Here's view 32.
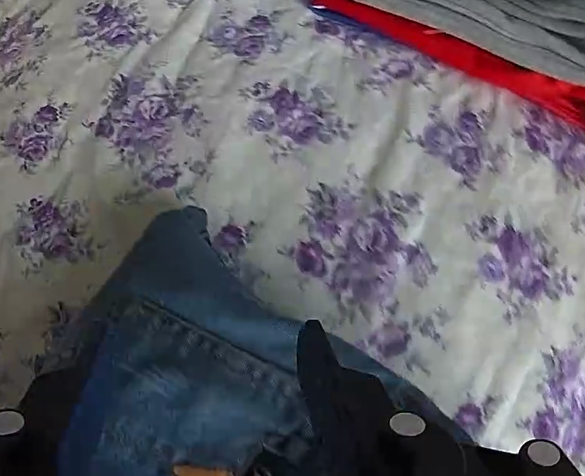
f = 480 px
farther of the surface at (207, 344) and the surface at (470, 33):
the surface at (470, 33)
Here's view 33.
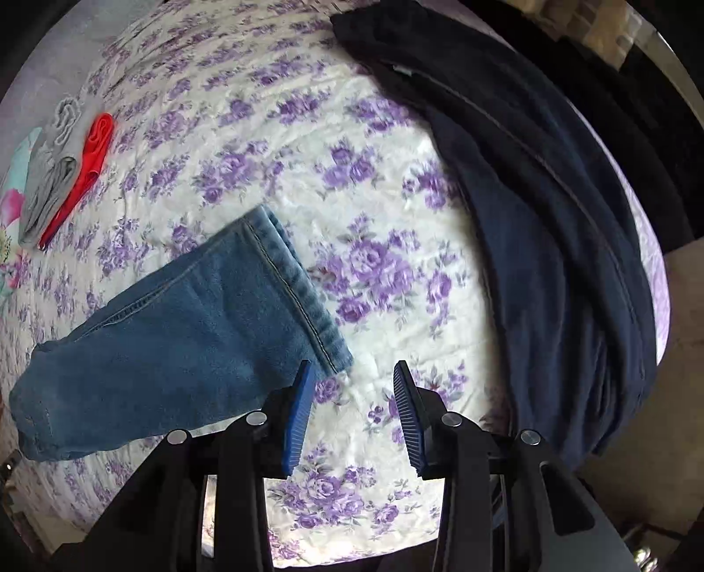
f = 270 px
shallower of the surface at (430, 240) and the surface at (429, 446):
the surface at (429, 446)
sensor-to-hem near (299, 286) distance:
7.0 inches
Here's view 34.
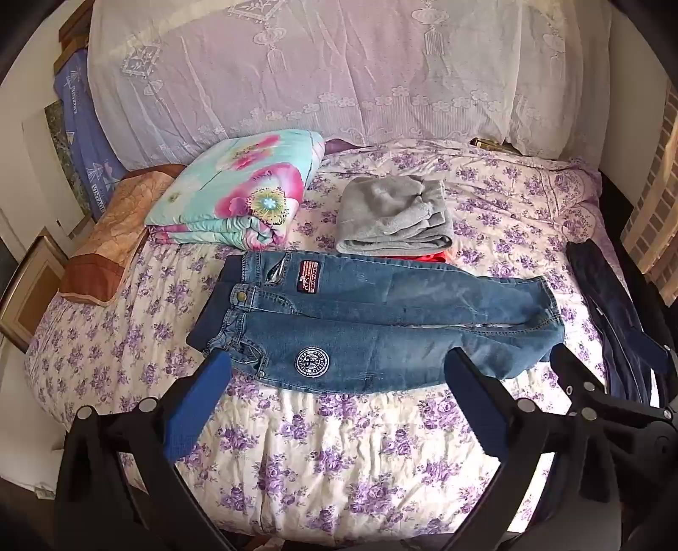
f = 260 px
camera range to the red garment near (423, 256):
20.0 inches
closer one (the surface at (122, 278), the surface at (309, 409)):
the surface at (309, 409)
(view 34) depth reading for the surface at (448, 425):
12.6 inches
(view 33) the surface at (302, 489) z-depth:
6.4 inches
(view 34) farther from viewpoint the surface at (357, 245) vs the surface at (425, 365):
the surface at (357, 245)
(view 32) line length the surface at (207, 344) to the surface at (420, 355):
4.3 inches
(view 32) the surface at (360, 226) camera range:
10.3 inches
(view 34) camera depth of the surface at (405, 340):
15.3 inches
